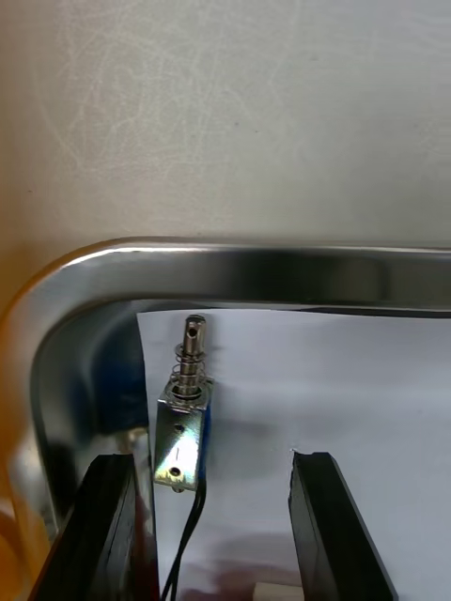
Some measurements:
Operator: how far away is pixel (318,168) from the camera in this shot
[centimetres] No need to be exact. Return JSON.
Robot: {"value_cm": 9}
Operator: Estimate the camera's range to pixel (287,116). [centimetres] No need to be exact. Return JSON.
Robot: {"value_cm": 9}
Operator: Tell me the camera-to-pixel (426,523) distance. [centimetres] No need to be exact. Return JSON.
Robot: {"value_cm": 12}
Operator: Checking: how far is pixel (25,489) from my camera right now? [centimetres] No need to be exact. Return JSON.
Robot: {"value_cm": 9}
